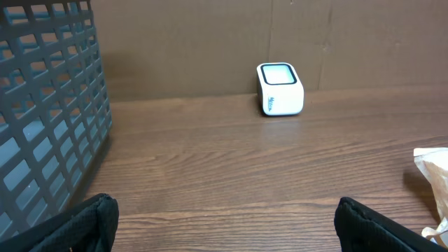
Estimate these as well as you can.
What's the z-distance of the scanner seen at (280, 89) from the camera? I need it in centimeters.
48.4 centimeters.
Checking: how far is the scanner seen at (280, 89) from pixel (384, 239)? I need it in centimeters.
43.8 centimeters.
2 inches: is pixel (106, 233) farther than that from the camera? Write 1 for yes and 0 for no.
1
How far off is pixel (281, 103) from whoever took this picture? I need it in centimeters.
49.0 centimeters.
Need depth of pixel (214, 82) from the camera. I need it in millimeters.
610 millimeters.
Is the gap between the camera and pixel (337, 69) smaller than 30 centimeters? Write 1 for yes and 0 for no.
0
